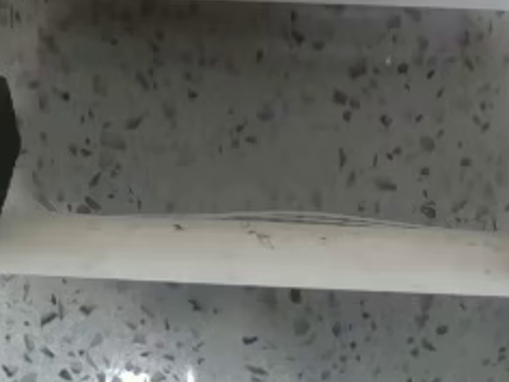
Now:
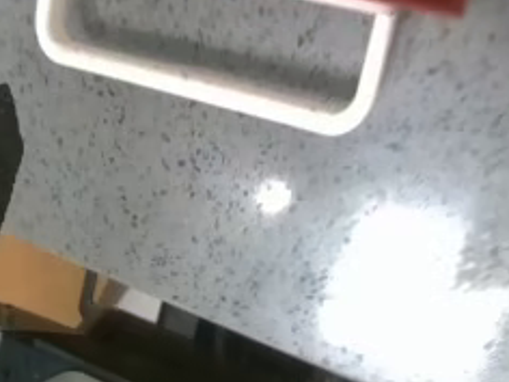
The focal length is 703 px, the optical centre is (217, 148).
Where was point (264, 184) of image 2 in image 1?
out of view
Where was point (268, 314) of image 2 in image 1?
out of view
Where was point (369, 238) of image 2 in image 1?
out of view
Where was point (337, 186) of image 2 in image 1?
out of view
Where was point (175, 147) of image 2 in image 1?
out of view
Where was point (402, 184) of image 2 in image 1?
out of view
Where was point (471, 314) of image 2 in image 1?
out of view
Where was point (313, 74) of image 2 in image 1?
out of view
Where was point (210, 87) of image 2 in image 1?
out of view
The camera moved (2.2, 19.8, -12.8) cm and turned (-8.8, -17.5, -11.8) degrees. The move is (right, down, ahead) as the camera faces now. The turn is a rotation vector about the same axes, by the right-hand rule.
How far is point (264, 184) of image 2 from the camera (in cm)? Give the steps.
Match in image 1: out of view, so can't triangulate
Estimated depth: about 31.7 cm
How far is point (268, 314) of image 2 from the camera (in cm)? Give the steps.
Match in image 1: out of view, so can't triangulate
Estimated depth: about 32.6 cm
